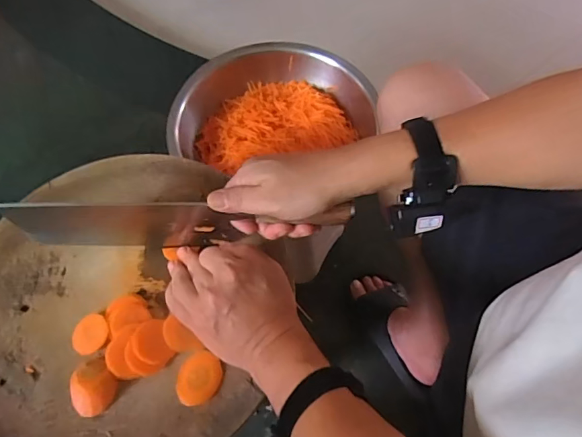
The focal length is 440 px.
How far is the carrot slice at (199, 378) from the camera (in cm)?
42.4
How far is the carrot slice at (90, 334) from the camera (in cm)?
43.2
